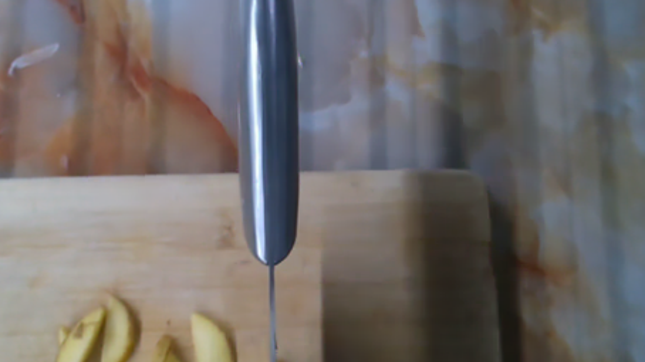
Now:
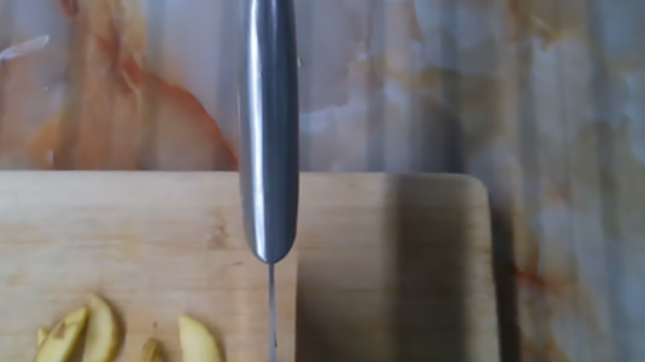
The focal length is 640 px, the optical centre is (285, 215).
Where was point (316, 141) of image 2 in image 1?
[319, 139]
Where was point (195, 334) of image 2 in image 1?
[206, 330]
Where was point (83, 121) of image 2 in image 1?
[94, 126]
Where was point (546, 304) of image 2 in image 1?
[546, 293]
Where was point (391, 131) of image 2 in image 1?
[393, 127]
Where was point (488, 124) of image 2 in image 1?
[488, 117]
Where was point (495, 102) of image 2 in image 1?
[495, 96]
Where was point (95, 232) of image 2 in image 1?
[109, 235]
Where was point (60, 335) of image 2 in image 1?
[79, 335]
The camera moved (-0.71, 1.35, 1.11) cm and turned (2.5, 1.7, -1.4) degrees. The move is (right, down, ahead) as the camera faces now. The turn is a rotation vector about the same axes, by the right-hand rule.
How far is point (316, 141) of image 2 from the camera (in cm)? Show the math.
In image 1: (319, 139)
Lens distortion: small
With the camera's turn undone = (319, 139) rotated by (-2.5, -1.7, 1.4) degrees = (301, 168)
Shift in y = 168 - 141 = 27 px
Pixels from centre = 168 - 215 = -47 px
Depth = (focal length · move down - pixels from centre · move ahead) / shift = (640 · 1.35 - (-47) · 1.11) / 27 = (864 - (-52.17)) / 27 = 916.17 / 27 = 33.9 cm
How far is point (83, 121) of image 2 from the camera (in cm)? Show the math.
In image 1: (94, 126)
Lens distortion: small
With the camera's turn undone = (94, 126) rotated by (-2.5, -1.7, 1.4) degrees = (76, 149)
Shift in y = 149 - 121 = 28 px
Pixels from centre = 149 - 215 = -66 px
Depth = (focal length · move down - pixels from centre · move ahead) / shift = (640 · 1.35 - (-66) · 1.11) / 28 = (864 - (-73.26)) / 28 = 937.26 / 28 = 33.5 cm
